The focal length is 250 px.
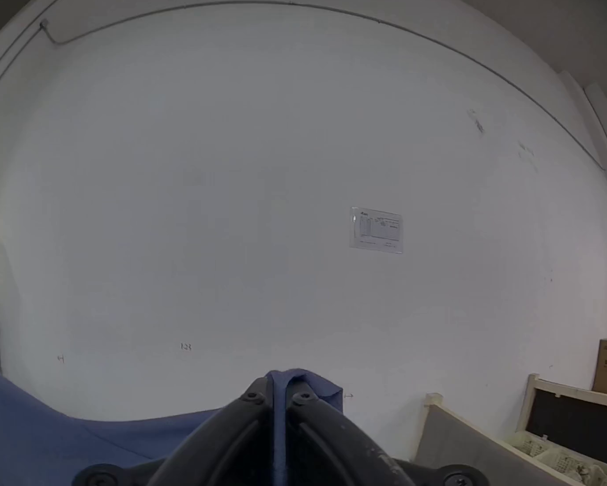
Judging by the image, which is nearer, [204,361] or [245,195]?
[204,361]

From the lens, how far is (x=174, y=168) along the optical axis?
0.916 meters

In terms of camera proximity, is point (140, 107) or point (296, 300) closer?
point (296, 300)

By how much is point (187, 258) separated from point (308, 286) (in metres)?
0.455

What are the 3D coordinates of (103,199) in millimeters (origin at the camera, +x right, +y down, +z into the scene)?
(-860, -216, 851)

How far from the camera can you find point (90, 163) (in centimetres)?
87.4

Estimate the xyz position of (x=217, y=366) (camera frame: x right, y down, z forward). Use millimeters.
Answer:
(-303, 434, 776)

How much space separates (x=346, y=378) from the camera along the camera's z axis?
2.709ft

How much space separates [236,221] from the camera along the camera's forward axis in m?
0.902

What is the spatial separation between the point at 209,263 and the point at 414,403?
0.996 metres

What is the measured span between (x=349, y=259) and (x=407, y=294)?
0.277m

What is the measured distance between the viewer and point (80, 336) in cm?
71.2

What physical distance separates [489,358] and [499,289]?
13.39 inches

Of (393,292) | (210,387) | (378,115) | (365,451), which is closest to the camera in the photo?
(365,451)

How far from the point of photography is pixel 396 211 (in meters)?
0.999

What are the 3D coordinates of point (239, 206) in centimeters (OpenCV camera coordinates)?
(-23.9, -13.8, 91.5)

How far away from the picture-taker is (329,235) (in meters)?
0.937

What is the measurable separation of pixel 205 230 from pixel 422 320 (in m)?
0.916

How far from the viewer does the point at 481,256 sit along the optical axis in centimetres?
101.9

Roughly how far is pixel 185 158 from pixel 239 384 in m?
0.911

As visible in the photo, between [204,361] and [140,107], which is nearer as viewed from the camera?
[204,361]

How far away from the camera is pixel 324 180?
3.224 ft

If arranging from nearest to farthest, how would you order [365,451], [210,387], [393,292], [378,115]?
1. [365,451]
2. [210,387]
3. [393,292]
4. [378,115]
